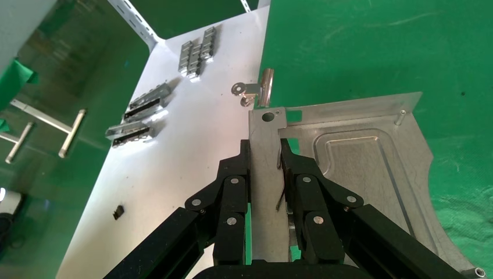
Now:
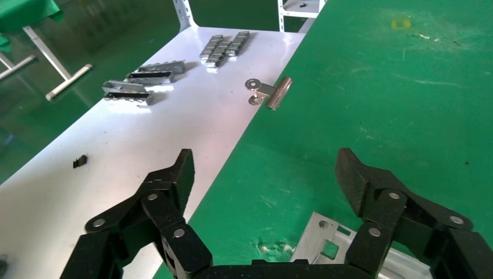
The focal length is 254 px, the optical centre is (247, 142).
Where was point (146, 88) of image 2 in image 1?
[143, 121]
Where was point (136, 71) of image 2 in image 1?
[129, 109]
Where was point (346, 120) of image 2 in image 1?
[336, 93]
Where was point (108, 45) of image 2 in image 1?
[90, 84]
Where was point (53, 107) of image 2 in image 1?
[70, 161]
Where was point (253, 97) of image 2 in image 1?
[243, 99]
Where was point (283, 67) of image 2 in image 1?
[260, 51]
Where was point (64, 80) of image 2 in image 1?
[67, 134]
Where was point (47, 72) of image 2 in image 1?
[49, 131]
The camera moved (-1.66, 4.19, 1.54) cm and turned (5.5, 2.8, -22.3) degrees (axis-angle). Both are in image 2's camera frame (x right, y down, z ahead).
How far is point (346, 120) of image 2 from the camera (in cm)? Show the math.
In image 1: (336, 93)
Lens distortion: small
With the camera's turn undone = (336, 93) rotated by (-5.5, -2.8, 22.3) degrees = (329, 152)
Parallax in y = 152 - 120 = 32 px
Pixels from centre = 152 - 142 = 10 px
Depth = (focal length × move down - pixels from centre × move ahead) / parallax = (254 × 4.19 - 10 × 1.54) / 32 = (1064.26 - 15.4) / 32 = 1048.86 / 32 = 32.8 cm
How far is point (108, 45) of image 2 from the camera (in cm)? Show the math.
In image 1: (90, 84)
Lens distortion: small
With the camera's turn undone = (90, 84) rotated by (-5.5, -2.8, 22.3) degrees = (107, 50)
Parallax in y = 50 - 45 = 5 px, too small to triangulate
Depth ≈ 278.2 cm
